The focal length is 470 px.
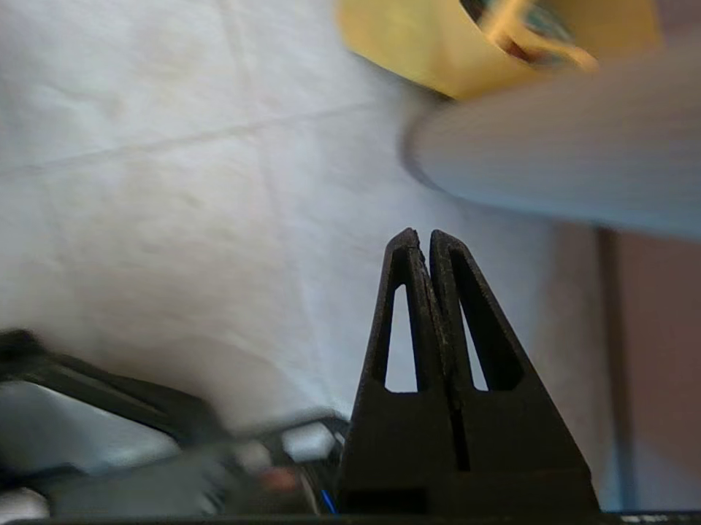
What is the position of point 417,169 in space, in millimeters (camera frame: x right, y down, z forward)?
(105, -145, 724)

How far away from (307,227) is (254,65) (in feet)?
0.82

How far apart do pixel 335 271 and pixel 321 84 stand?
0.966 ft

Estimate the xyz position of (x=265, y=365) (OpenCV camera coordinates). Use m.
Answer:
(-0.137, 0.169, 0.779)

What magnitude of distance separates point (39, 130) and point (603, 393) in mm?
1052

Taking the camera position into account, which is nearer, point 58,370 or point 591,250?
point 58,370

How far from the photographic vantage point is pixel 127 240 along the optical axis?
0.71m

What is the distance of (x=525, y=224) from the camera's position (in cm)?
82.6

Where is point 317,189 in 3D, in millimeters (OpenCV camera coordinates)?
(-51, -117, 753)

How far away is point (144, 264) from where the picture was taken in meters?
0.72

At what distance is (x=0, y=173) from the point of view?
66.6 cm

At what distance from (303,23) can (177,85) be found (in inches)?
8.10

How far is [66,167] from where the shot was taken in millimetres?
680

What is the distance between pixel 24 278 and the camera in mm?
695

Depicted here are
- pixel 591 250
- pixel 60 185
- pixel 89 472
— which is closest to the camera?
pixel 89 472

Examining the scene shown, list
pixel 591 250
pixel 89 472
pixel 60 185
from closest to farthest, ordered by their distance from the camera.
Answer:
pixel 89 472
pixel 60 185
pixel 591 250

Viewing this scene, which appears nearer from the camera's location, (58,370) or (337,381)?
(58,370)

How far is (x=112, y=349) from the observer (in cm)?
73.8

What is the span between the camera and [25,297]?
27.58 inches

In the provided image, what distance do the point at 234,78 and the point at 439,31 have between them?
0.32 m

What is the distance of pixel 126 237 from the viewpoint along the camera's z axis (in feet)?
2.33

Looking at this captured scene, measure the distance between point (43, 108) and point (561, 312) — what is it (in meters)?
0.88

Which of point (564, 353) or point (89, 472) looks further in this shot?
point (564, 353)
